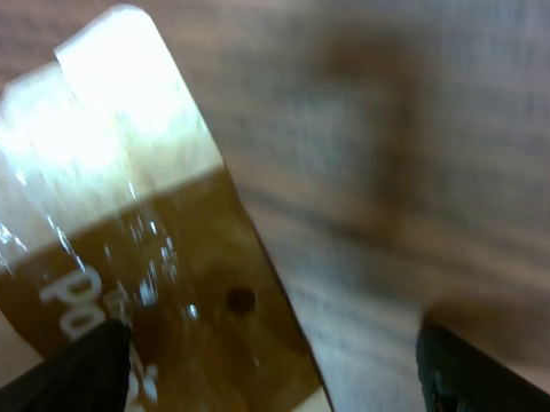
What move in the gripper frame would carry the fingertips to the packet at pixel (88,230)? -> 5.6cm to the left; 2.0cm up; 2.1cm forward
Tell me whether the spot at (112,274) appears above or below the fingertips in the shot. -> above
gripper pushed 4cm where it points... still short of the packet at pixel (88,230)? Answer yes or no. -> no
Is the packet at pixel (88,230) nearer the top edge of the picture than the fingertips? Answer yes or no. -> yes
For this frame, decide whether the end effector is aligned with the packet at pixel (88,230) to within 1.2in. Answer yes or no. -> no
